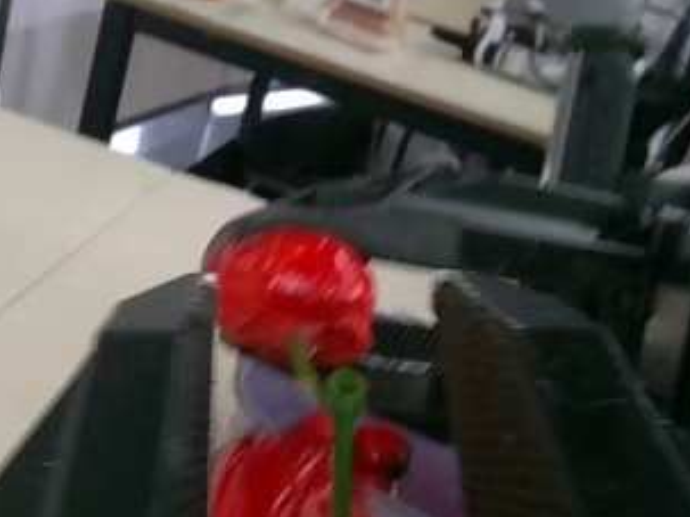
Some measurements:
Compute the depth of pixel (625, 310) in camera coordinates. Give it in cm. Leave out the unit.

16.7

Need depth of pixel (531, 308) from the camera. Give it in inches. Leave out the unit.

3.4

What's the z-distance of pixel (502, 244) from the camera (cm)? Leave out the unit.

14.8

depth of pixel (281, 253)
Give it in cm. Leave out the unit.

12.4

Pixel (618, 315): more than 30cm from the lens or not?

no

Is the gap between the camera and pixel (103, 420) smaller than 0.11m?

yes

